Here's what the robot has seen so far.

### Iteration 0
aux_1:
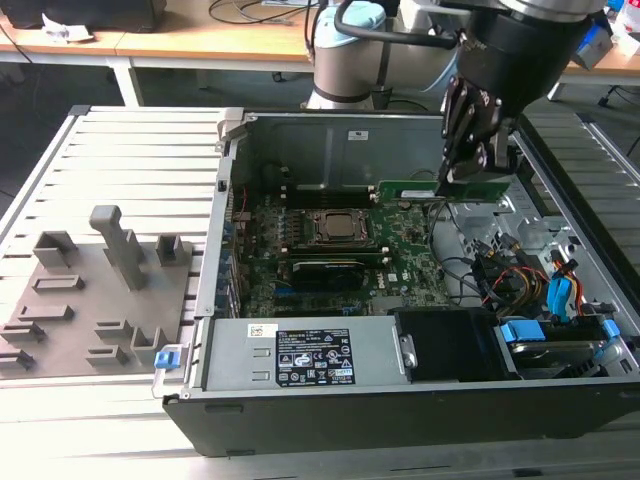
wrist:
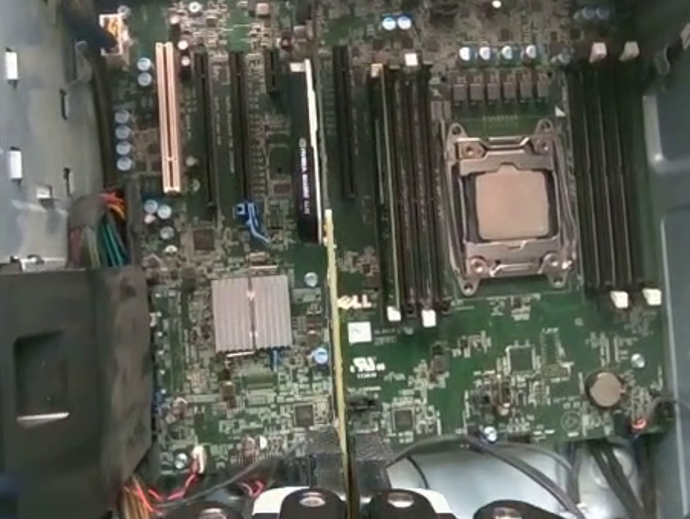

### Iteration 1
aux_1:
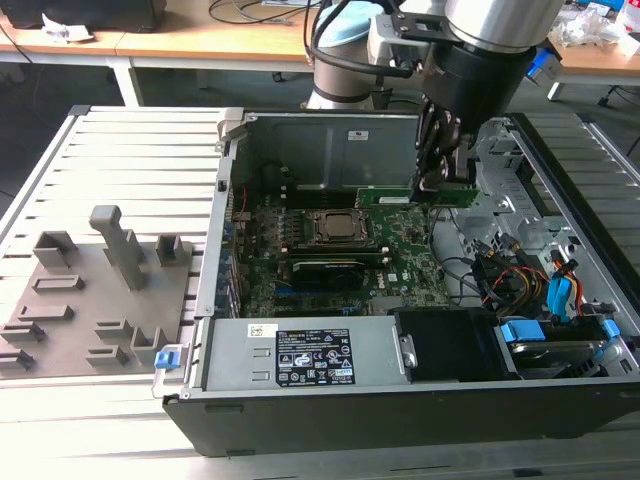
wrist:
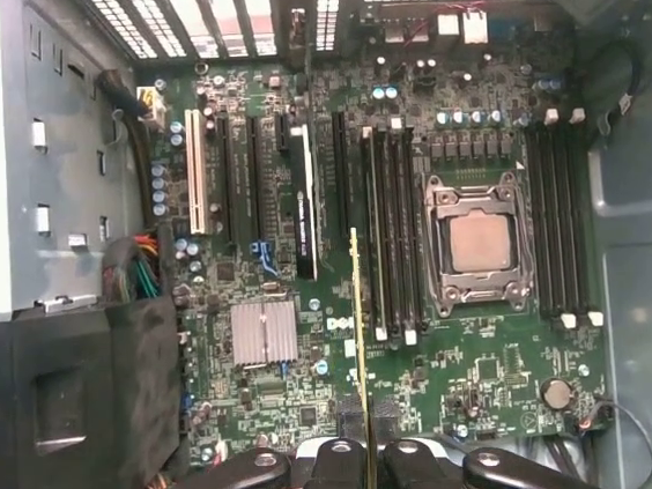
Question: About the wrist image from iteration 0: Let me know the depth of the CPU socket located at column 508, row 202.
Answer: Roughly 36.6 cm.

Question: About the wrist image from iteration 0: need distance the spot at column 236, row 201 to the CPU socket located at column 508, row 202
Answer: Roughly 16.1 cm.

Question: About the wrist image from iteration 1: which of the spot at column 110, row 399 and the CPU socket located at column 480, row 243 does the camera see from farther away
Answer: The CPU socket located at column 480, row 243.

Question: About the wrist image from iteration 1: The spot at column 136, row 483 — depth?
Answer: Roughly 23.0 cm.

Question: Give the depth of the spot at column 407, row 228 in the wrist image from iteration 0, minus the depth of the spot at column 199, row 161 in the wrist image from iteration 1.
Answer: 5.0 cm.

